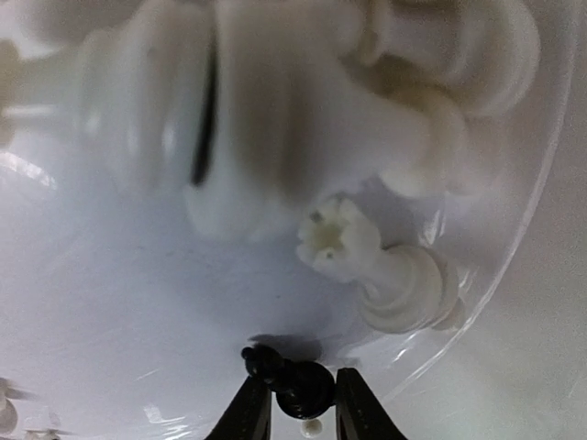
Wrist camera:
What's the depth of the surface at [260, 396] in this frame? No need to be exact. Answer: Looks like 8 centimetres.
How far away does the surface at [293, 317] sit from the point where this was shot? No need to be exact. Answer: Somewhere near 7 centimetres.
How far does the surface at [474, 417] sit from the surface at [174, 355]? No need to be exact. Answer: Straight line: 10 centimetres.
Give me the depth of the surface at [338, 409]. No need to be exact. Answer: That's 8 centimetres.
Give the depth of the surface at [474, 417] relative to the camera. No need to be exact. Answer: Looks like 8 centimetres.
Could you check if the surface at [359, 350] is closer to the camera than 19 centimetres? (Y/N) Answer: Y
